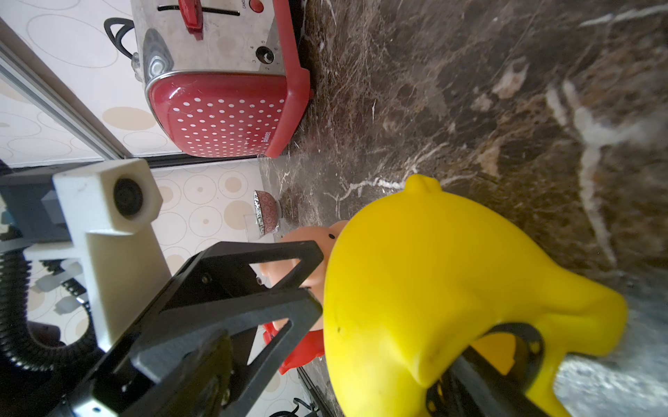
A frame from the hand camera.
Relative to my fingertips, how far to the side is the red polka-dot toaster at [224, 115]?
14.2 cm to the left
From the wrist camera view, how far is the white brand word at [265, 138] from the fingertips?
36.2 cm
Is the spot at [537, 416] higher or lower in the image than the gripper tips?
lower
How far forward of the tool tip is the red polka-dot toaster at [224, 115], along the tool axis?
25.4 cm
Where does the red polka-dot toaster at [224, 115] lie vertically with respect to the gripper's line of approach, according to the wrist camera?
5.3 cm up
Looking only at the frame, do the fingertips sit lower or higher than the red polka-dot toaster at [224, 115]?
lower
